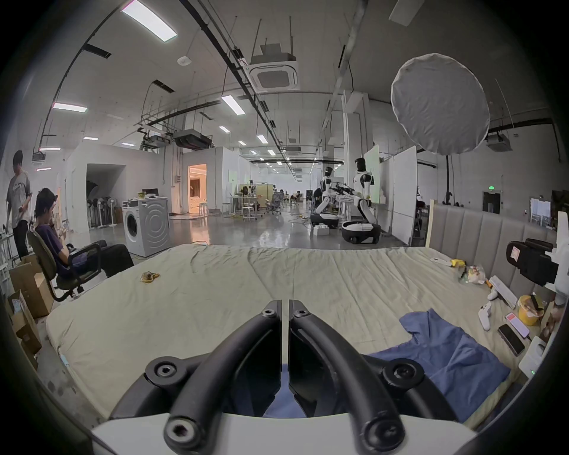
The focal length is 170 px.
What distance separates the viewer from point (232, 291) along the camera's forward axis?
577mm

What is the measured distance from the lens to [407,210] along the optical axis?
248.7 centimetres

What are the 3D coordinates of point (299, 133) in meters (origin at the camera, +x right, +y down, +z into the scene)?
(0.707, -4.556, 7.247)

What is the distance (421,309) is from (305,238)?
9.707 feet

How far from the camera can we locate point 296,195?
6.983 meters

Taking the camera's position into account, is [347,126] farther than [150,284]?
Yes

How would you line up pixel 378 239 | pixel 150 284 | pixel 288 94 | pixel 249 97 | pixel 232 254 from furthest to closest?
1. pixel 288 94
2. pixel 249 97
3. pixel 378 239
4. pixel 232 254
5. pixel 150 284

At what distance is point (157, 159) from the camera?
5831 millimetres

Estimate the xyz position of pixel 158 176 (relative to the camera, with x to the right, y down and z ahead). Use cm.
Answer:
(-564.0, -236.0, 599.8)

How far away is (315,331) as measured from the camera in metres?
0.071

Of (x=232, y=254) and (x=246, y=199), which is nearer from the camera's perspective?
(x=232, y=254)

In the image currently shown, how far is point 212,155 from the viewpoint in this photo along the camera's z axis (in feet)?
21.045

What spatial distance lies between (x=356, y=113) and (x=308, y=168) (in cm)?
312.5

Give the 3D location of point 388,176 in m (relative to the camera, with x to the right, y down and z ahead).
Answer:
(2.393, -1.191, 3.311)

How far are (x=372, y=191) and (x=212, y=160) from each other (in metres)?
6.256

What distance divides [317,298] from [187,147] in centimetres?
792.0

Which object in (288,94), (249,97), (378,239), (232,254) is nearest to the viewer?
(232,254)

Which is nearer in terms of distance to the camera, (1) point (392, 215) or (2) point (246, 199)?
(1) point (392, 215)

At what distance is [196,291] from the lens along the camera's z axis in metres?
0.556

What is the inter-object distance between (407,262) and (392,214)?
2888 mm

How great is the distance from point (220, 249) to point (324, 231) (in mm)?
2711

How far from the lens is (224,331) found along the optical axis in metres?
0.379

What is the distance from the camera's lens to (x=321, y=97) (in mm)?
5136
